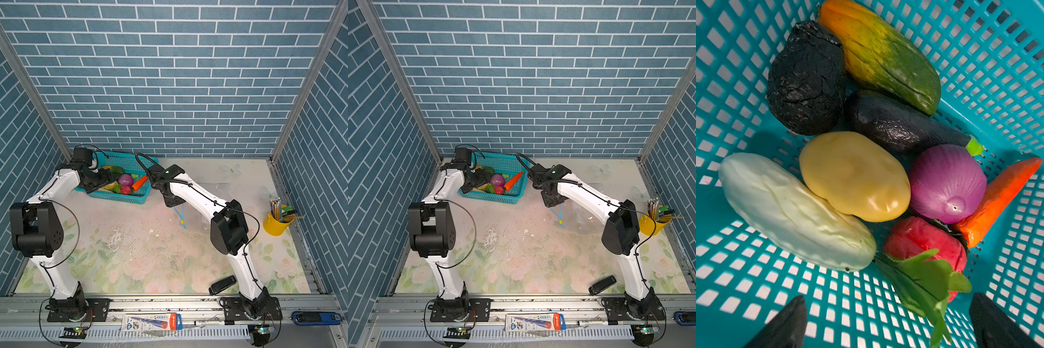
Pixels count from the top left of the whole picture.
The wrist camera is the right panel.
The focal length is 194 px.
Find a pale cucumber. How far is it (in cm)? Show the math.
Pixel: (794, 211)
Endpoints: (720, 165), (866, 266)
Size in the image = sqrt((866 - 720)^2 + (266 - 165)^2) = 178 px
Actual size: about 12.7 cm
Distance = focal length * actual size / size in the image = 194 * 12.7 / 178 = 13.8 cm
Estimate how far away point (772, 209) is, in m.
0.140
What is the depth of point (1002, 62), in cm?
17.6
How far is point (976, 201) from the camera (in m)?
0.180
